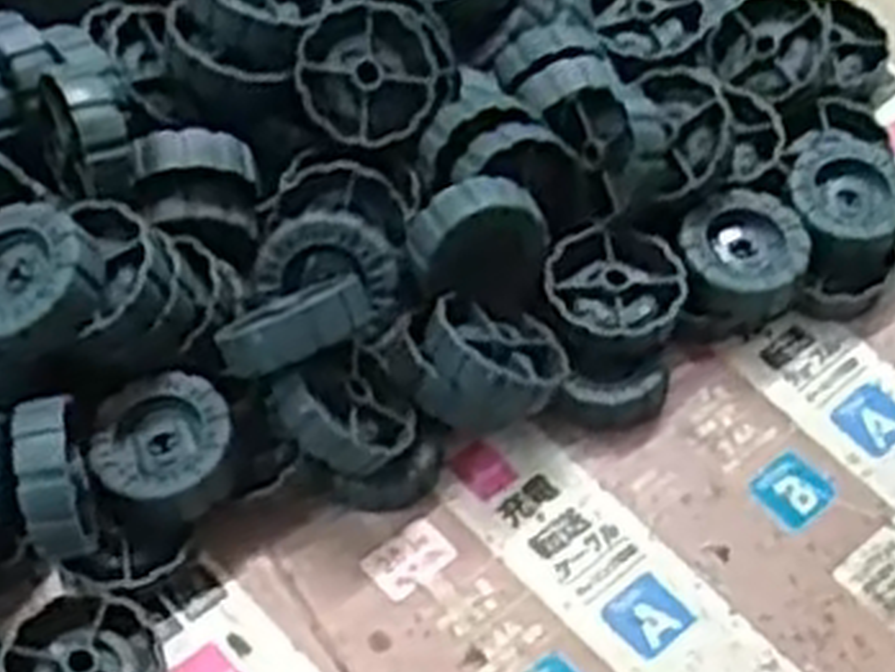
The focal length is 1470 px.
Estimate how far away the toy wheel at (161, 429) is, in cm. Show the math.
Opposite edges: (89, 440), (233, 440)
Real size ~ 3.8 cm
Size in pixels = 233 - 89 = 144 px
Distance from the camera = focal length * real size / size in pixels = 1470 * 3.8 / 144 = 38.8 cm
